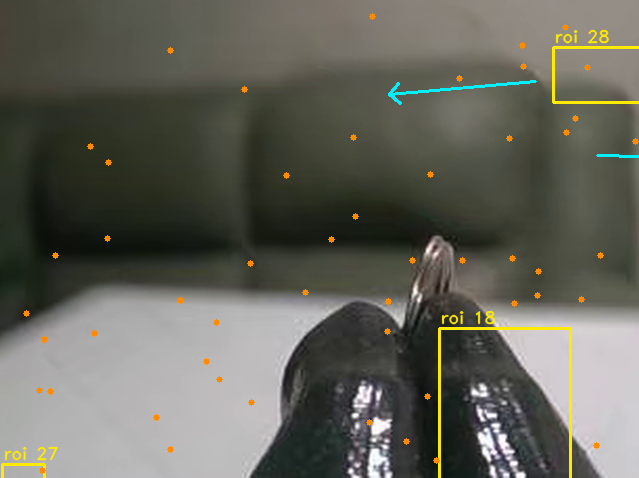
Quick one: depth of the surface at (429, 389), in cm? 7.6 centimeters
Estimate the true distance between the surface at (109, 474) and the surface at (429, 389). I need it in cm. 41.7 centimeters
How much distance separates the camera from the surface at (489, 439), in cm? 6.8 centimeters
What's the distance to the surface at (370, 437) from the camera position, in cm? 6.8 centimeters
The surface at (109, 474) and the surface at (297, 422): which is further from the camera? The surface at (109, 474)
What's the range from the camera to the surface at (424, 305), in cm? 9.8 centimeters
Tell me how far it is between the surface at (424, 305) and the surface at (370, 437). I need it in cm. 3.2 centimeters
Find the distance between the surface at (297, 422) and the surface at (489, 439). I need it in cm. 1.6 centimeters
